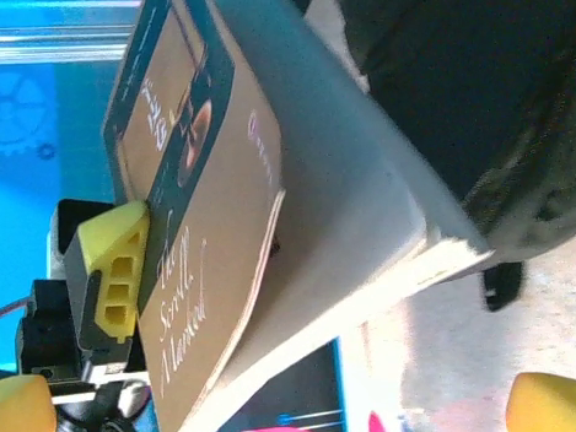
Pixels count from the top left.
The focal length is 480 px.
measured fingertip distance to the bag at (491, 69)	19.4 cm
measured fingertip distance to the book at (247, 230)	5.5 cm
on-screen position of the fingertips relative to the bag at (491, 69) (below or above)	below
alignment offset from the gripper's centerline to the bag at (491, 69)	right by 10.0 cm / up by 3.7 cm
